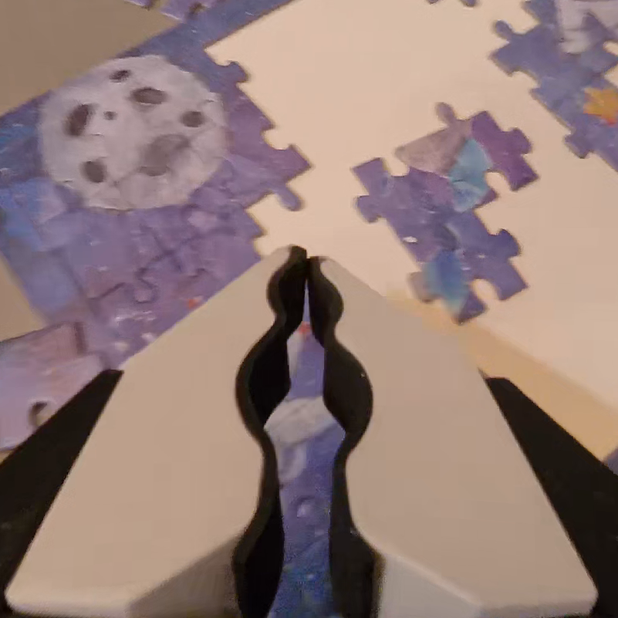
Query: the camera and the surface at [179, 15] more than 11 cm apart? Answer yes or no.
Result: Yes
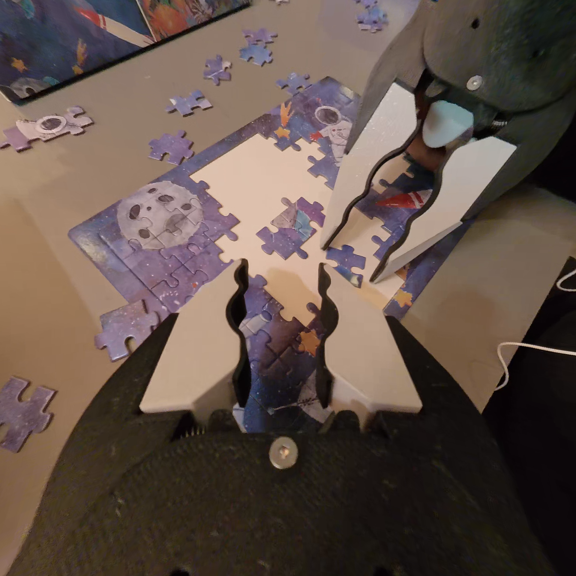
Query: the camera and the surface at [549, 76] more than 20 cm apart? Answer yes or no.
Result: No
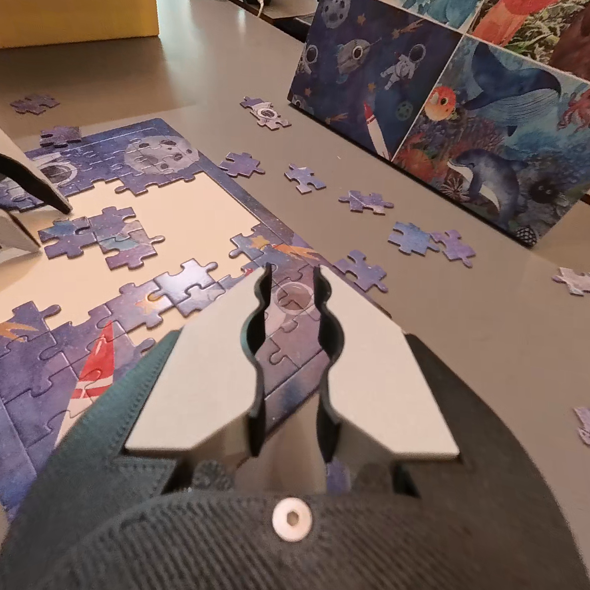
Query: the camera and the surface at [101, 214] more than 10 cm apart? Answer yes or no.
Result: Yes
